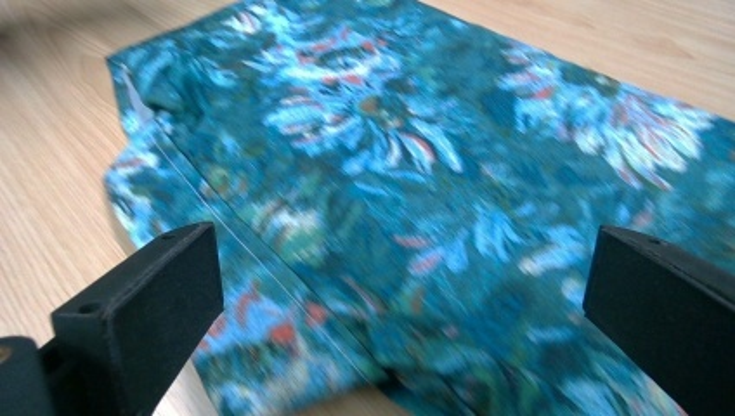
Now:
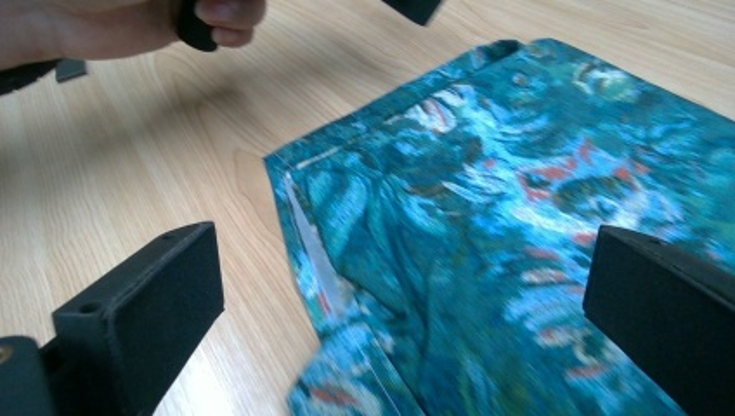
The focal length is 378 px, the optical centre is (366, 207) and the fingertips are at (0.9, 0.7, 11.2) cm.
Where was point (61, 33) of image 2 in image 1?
out of view
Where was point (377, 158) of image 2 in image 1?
[188, 43]
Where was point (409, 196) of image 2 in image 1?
[216, 70]
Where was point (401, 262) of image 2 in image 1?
[194, 98]
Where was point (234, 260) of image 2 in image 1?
[76, 122]
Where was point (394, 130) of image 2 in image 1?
[209, 30]
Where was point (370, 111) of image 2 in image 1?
[196, 23]
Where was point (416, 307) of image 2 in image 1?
[195, 114]
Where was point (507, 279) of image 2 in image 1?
[271, 105]
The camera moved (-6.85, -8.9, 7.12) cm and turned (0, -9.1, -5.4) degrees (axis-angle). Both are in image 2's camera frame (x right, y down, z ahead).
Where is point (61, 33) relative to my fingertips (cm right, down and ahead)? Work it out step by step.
In image 1: out of view, so can't triangulate
Estimated depth ≈ 18.1 cm
Right of the camera ≈ -14.8 cm
Down from the camera ≈ -8.4 cm
Offset = (right, down, depth) - fingertips = (-14.8, -8.4, 18.1) - (0.9, 0.7, 11.2) = (-15.7, -9.1, 6.9) cm
Between the fingers? no
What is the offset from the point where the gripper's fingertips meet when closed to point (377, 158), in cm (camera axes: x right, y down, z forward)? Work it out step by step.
In image 1: (188, 43)
Lens distortion: small
With the camera's turn undone = (188, 43) rotated by (0, 9.1, 5.4) degrees = (272, 40)
Disparity in y = 40 - 158 = -118 px
Pixels from centre = 40 - 207 = -167 px
Depth = (focal length · move down - pixels from centre · move ahead) / disparity = (378 · (-8.9) - (-167) · 7.12) / (-118) = (-3364.2 - (-1189.04)) / (-118) = -2175.16 / (-118) = 18.4 cm
Right of the camera = (x - centre x) · depth / focal length = (377 - 366) · 18.4 / 378 = 0.5 cm
Down from the camera = (y - centre y) · depth / focal length = (158 - 207) · 18.4 / 378 = -2.4 cm
Offset = (right, down, depth) - fingertips = (0.5, -2.4, 18.4) - (0.9, 0.7, 11.2) = (-0.4, -3.1, 7.2) cm
Between the fingers? no
